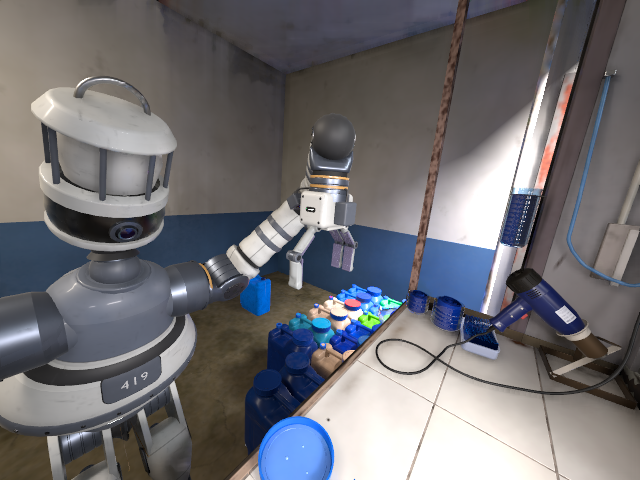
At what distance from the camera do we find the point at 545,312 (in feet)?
1.959

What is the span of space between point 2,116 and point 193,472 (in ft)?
7.402

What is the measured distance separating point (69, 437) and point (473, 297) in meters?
2.371

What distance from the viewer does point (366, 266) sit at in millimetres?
2595

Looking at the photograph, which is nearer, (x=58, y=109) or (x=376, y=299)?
(x=58, y=109)

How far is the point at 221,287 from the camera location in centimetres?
56.4

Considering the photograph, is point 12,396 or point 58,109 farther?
point 12,396

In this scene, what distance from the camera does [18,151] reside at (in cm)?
149.1

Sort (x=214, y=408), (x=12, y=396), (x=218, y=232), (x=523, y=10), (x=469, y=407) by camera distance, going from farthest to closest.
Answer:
(x=218, y=232)
(x=523, y=10)
(x=214, y=408)
(x=469, y=407)
(x=12, y=396)

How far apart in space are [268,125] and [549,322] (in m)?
3.059

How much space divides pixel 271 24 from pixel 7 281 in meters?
2.727

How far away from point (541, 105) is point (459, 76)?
611 millimetres

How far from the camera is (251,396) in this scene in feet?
3.485

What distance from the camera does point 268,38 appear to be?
2240 mm

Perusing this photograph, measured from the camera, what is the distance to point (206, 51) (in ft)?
7.247

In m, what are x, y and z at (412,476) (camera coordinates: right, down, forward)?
(0.146, 0.373, 0.373)

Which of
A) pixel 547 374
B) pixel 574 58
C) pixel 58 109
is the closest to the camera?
pixel 58 109

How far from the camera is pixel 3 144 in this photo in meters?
1.443

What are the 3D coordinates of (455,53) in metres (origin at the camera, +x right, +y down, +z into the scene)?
(0.442, -0.609, 0.773)

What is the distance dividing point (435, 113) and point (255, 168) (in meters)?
1.976

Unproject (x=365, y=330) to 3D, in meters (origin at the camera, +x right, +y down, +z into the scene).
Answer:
(0.321, 0.638, 1.668)

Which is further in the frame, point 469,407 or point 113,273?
point 469,407

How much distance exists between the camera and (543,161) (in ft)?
5.301
